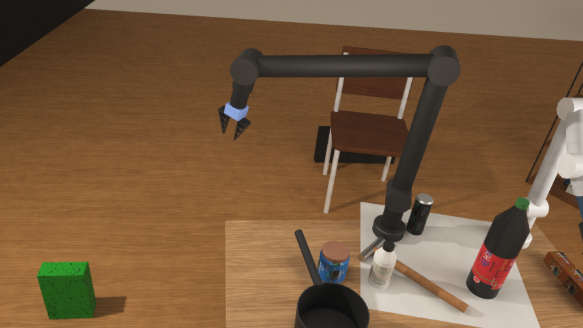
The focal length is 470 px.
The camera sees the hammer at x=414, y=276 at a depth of 4.3 ft.
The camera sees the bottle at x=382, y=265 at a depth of 4.1 ft.
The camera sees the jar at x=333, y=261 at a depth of 4.0 ft.
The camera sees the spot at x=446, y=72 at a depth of 3.7 ft.
